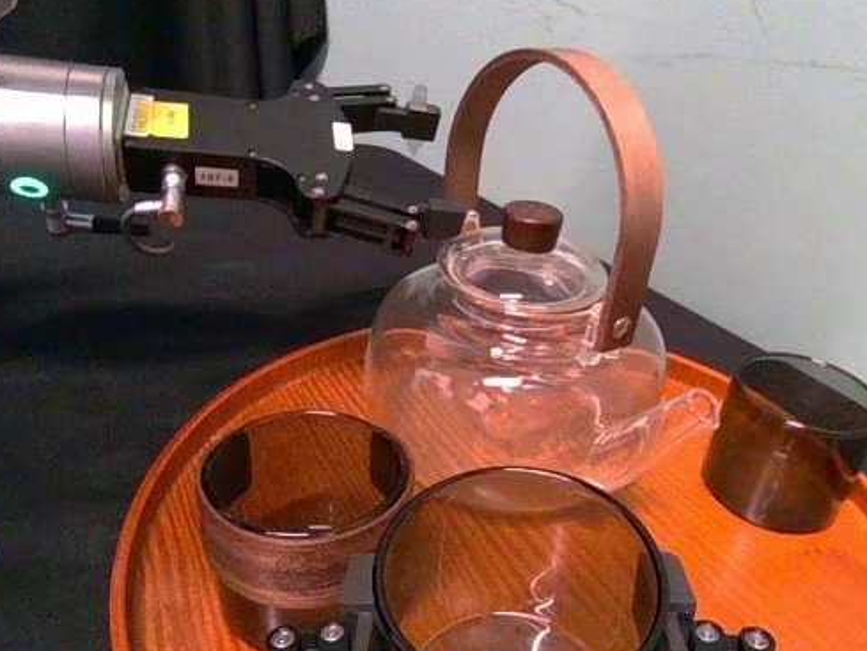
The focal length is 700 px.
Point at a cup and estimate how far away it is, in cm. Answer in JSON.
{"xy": [798, 426], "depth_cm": 29.7}
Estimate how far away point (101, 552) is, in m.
0.28
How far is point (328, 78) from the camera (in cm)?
95.7
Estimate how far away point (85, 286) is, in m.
0.47
